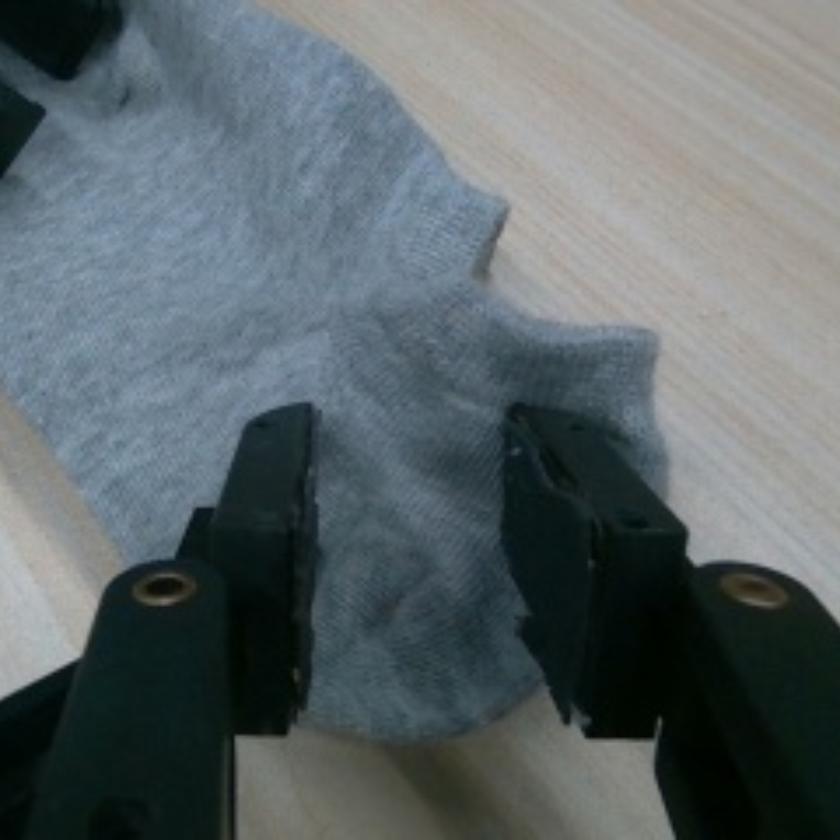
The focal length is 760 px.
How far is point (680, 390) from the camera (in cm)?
12.8
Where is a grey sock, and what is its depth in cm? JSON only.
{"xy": [215, 260], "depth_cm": 12.7}
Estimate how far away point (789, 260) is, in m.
0.137
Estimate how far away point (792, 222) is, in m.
0.141
